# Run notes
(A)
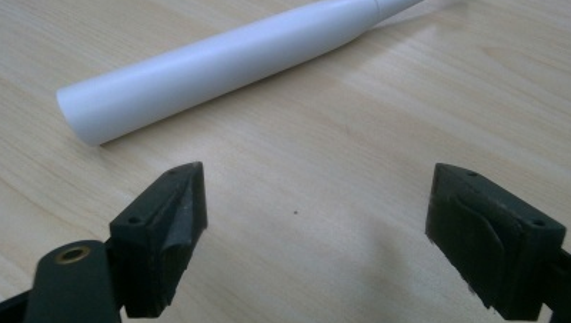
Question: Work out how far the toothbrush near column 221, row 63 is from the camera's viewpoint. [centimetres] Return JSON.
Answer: {"result_cm": 13.6}

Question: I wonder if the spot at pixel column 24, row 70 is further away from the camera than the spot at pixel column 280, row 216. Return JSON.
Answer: {"result": true}

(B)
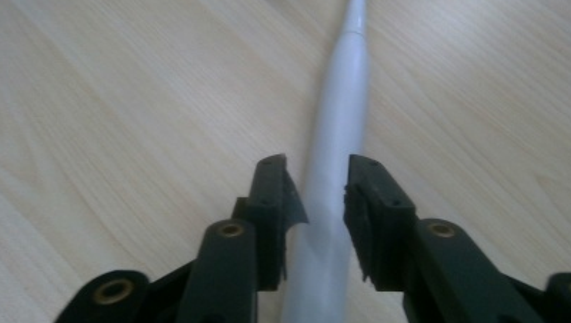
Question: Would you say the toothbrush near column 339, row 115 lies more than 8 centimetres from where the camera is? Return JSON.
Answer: {"result": true}

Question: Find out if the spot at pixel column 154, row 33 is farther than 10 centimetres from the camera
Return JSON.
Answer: {"result": true}

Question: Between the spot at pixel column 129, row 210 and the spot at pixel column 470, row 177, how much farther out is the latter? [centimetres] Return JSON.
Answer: {"result_cm": 2.4}

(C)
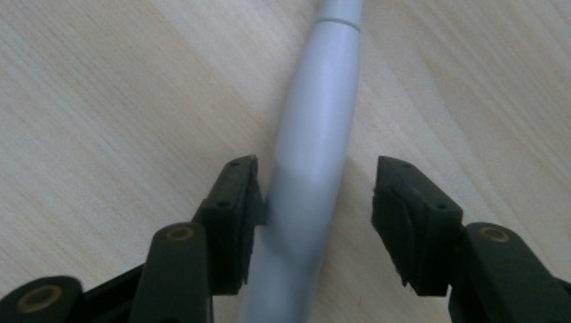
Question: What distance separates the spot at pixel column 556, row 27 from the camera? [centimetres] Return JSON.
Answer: {"result_cm": 12.5}

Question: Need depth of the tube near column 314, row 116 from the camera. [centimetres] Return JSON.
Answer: {"result_cm": 10.8}

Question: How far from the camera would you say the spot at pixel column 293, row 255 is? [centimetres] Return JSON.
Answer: {"result_cm": 10.9}

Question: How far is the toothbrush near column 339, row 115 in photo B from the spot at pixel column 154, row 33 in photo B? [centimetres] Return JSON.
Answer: {"result_cm": 11.7}

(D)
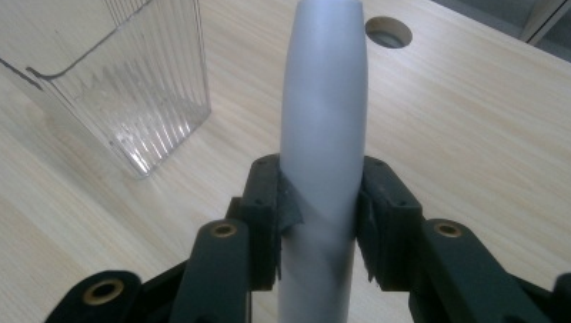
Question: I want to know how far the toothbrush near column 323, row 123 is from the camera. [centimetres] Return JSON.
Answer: {"result_cm": 8.0}

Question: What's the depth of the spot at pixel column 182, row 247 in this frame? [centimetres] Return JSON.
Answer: {"result_cm": 19.8}

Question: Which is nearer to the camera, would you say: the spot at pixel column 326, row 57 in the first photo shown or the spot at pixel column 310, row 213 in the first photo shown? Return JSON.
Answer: {"result": "spot at pixel column 310, row 213 in the first photo shown"}

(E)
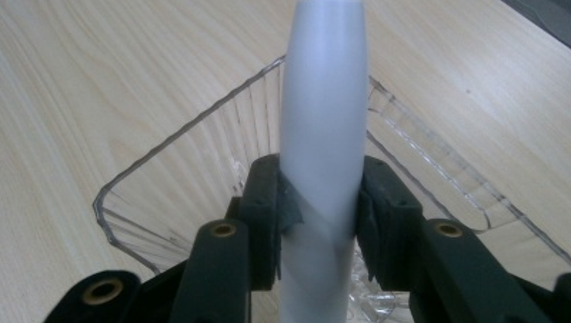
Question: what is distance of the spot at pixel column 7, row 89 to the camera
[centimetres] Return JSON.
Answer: {"result_cm": 22.5}

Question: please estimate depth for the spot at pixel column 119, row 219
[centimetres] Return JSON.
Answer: {"result_cm": 19.2}

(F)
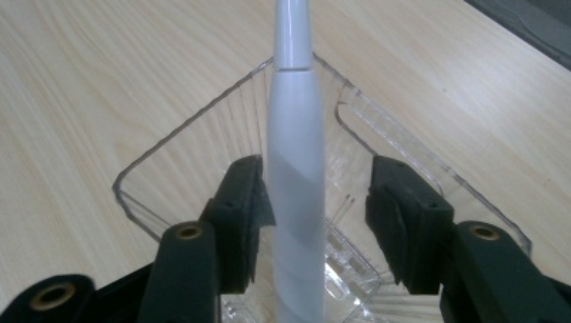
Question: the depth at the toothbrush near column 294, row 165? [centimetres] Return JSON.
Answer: {"result_cm": 11.8}

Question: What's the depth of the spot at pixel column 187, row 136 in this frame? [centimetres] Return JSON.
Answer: {"result_cm": 23.6}

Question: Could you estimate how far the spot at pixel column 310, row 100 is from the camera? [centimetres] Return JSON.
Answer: {"result_cm": 11.5}

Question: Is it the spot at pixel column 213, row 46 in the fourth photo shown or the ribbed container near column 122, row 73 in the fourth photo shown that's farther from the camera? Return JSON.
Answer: {"result": "spot at pixel column 213, row 46 in the fourth photo shown"}

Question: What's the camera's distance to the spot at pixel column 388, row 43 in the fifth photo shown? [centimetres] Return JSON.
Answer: {"result_cm": 25.9}

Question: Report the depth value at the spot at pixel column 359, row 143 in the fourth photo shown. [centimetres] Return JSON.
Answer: {"result_cm": 8.4}

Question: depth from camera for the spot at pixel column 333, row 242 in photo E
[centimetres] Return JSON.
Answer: {"result_cm": 8.9}

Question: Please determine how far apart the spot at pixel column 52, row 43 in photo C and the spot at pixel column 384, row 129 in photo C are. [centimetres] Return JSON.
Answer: {"result_cm": 13.1}

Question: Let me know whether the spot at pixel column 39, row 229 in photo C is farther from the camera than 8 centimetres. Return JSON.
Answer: {"result": true}

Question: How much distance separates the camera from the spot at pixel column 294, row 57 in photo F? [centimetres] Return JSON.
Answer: {"result_cm": 11.1}

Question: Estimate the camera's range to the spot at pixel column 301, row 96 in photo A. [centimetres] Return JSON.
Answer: {"result_cm": 15.1}

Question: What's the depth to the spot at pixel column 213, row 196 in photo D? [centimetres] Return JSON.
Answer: {"result_cm": 21.6}

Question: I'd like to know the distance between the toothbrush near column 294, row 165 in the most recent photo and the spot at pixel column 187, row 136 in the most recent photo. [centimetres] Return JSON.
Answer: {"result_cm": 14.3}

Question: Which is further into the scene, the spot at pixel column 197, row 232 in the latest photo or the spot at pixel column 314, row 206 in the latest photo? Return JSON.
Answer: {"result": "spot at pixel column 314, row 206 in the latest photo"}

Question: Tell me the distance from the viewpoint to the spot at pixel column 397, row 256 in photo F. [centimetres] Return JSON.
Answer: {"result_cm": 8.1}

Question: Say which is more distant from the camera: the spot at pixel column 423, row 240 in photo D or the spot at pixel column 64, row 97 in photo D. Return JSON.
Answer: {"result": "spot at pixel column 64, row 97 in photo D"}

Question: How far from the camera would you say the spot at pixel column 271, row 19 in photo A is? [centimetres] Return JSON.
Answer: {"result_cm": 14.5}

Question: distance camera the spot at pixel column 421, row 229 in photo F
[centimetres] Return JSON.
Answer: {"result_cm": 7.2}

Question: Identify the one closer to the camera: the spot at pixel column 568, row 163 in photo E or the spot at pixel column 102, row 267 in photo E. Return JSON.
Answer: {"result": "spot at pixel column 102, row 267 in photo E"}

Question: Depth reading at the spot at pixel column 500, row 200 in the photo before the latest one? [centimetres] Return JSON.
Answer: {"result_cm": 20.7}

